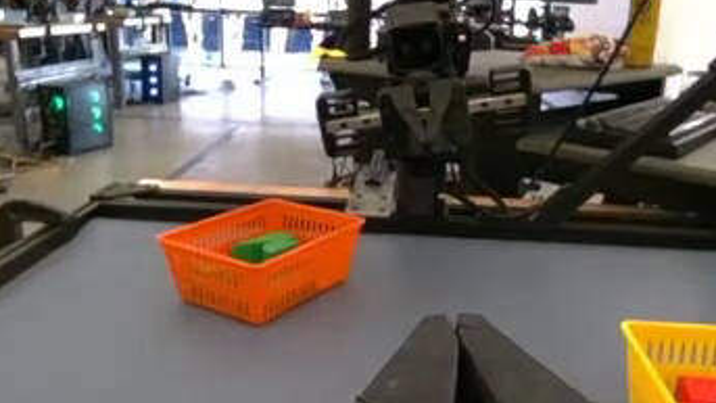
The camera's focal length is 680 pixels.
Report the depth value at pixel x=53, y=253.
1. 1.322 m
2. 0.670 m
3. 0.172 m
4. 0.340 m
2
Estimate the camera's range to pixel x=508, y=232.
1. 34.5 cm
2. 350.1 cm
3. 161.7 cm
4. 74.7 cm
4
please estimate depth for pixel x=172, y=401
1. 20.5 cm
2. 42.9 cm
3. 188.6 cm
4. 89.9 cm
2
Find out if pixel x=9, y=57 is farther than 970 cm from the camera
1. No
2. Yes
1
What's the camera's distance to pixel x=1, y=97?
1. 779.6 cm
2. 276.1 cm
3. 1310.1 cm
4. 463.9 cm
4
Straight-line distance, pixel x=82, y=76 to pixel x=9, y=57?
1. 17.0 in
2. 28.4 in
1
